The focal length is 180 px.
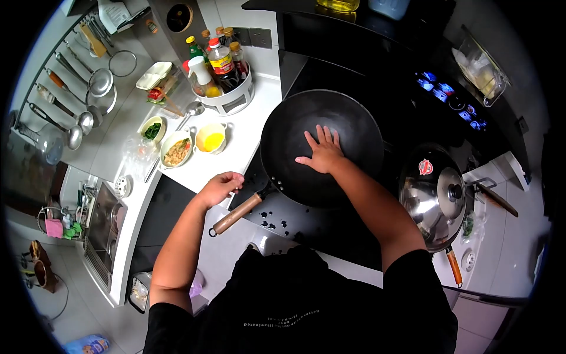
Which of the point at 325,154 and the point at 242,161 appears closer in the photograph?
the point at 325,154

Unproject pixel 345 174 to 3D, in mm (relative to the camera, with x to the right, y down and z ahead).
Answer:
(152, -3, 401)

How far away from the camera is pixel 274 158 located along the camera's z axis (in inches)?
20.65

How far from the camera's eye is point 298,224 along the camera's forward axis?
2.011 feet

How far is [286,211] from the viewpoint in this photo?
628 millimetres

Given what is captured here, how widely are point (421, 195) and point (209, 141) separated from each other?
2.581 feet

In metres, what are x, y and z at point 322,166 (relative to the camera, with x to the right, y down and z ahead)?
(0.108, -0.022, 0.451)

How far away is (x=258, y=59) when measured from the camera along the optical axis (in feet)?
2.23

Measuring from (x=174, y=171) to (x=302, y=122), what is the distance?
1.831 ft

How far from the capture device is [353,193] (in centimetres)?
37.3

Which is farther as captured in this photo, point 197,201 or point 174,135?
point 174,135

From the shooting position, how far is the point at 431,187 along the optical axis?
0.40 metres

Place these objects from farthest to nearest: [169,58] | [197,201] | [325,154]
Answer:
1. [169,58]
2. [325,154]
3. [197,201]

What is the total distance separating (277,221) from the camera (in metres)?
0.61

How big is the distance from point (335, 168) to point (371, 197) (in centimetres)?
11.8

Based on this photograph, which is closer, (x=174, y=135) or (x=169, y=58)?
(x=169, y=58)

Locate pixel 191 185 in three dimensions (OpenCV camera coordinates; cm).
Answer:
(-35.9, 4.0, 68.0)

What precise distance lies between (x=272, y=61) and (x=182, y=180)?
64.4 centimetres

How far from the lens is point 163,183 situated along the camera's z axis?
124.0cm

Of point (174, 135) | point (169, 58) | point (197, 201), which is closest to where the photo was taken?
point (197, 201)

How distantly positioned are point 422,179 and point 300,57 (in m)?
0.80

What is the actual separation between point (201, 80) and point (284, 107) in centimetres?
31.7

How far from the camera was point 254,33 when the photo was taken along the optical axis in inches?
20.39
